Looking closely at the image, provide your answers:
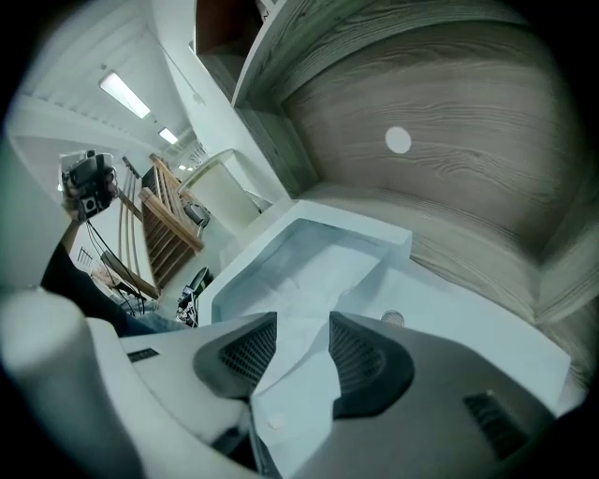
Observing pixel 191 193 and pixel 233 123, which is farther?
pixel 191 193

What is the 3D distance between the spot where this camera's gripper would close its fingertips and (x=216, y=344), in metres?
0.064

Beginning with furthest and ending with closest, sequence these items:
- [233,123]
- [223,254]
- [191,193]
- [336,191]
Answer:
[191,193], [233,123], [223,254], [336,191]

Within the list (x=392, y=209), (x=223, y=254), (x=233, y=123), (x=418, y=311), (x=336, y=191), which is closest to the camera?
(x=418, y=311)

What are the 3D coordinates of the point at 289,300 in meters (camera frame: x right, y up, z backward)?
(-0.019, -0.094, -0.215)

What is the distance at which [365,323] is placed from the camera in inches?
3.14

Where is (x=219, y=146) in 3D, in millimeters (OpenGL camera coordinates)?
(-1065, 1240, -1479)

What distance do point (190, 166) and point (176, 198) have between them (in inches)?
74.03

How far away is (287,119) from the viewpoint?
0.353m

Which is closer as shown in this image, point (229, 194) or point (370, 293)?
point (370, 293)

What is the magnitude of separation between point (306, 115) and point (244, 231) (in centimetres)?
42.2

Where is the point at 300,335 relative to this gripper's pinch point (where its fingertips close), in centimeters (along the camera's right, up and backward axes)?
(0.6, -7.5, -6.5)

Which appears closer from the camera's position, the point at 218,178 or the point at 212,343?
the point at 212,343

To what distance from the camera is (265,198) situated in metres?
1.646

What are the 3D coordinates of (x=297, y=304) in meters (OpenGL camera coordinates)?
(-0.007, -0.096, -0.206)

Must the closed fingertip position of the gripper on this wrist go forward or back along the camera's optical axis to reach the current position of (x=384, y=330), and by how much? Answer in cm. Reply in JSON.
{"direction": "back", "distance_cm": 4.0}

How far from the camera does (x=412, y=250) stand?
18.7 centimetres

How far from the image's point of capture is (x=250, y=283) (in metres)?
0.260

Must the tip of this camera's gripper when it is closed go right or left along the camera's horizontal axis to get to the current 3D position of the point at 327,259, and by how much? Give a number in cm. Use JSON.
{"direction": "right", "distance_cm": 5.0}

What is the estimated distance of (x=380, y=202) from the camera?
28.6 cm

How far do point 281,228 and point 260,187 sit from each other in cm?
135.1

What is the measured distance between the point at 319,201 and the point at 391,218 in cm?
21.1

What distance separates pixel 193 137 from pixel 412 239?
5438mm

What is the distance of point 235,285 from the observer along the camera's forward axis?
25.2cm

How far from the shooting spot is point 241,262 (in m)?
0.265

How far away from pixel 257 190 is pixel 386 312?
5.817 feet

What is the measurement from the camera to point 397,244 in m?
0.138
